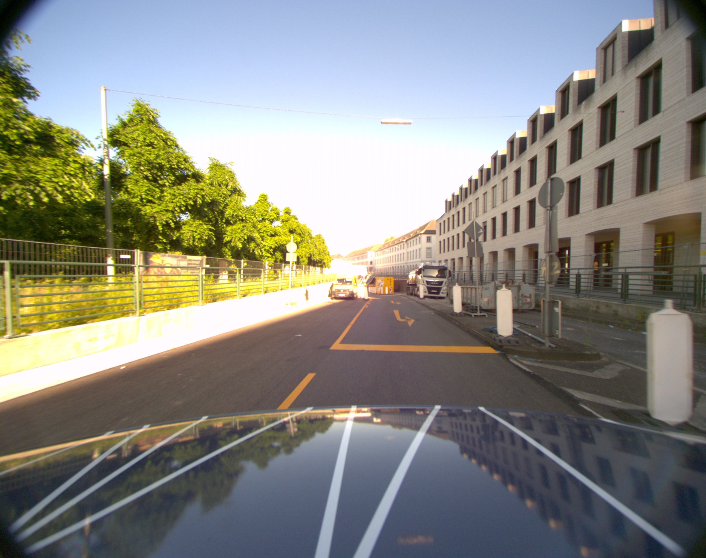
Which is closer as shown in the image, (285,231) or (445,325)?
(445,325)

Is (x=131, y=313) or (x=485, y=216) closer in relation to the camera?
(x=131, y=313)

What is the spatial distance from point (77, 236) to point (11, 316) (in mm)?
17721

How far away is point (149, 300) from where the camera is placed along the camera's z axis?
6.19m

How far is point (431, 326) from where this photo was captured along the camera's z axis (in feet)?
29.5

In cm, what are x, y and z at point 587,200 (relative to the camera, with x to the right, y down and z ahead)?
(1516, -529, 1613)

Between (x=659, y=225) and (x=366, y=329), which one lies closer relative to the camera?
(x=366, y=329)

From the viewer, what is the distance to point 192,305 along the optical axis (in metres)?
8.37

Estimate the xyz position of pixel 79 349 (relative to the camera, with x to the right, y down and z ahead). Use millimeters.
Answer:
(-5182, 1270, 4677)

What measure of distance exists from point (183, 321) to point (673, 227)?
23622 millimetres

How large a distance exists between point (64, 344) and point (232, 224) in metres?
19.5

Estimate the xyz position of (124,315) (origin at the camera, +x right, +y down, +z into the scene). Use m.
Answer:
(-6.03, 0.87, 6.50)

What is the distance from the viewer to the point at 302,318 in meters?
11.2

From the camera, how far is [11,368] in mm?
3841

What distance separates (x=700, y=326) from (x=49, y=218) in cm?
2697

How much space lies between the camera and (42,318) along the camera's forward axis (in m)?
5.21

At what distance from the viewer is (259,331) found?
27.4 feet

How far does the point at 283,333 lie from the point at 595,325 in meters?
10.6

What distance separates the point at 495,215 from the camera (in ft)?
95.1

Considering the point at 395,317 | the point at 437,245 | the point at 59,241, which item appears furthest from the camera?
the point at 437,245

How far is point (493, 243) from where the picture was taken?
29.3m

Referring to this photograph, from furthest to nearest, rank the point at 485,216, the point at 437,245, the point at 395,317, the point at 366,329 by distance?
the point at 437,245
the point at 485,216
the point at 395,317
the point at 366,329

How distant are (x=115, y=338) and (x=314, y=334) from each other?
4.68 metres
